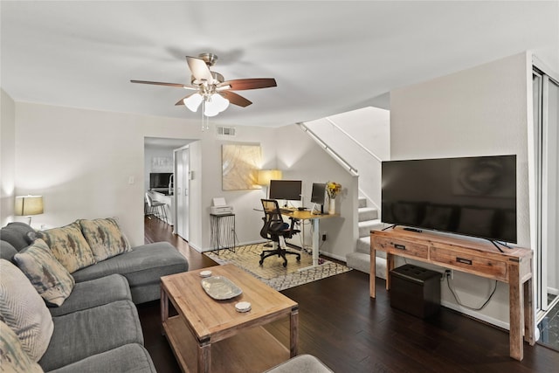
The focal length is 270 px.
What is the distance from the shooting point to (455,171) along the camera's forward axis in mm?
2574

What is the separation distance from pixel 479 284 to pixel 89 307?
342 cm

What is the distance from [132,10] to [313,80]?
1.79 metres

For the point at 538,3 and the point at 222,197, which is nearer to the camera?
the point at 538,3

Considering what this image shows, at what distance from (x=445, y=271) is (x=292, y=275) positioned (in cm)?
187

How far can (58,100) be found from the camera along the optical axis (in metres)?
3.58

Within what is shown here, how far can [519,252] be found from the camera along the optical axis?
2197 millimetres

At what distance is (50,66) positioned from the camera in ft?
8.23

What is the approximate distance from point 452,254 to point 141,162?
14.4 feet

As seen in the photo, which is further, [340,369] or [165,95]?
[165,95]

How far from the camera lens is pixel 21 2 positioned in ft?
5.23

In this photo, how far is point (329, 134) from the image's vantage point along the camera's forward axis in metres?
5.86

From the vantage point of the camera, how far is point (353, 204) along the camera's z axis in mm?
4281

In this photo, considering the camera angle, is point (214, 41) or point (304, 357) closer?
point (304, 357)

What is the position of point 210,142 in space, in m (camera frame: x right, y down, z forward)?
(-1.30, -0.82, 5.12)

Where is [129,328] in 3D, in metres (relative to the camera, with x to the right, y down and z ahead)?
(-0.96, 0.91, 1.75)

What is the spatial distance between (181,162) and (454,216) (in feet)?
18.3

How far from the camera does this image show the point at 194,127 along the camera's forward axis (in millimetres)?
4934

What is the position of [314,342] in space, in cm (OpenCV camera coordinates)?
(30, 133, 233)

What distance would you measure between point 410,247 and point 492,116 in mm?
1434

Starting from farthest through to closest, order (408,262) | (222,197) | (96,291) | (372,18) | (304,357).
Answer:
(222,197)
(408,262)
(96,291)
(372,18)
(304,357)

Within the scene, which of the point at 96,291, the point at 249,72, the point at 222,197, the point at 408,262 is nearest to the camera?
the point at 96,291

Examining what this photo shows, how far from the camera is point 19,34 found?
1.94 m
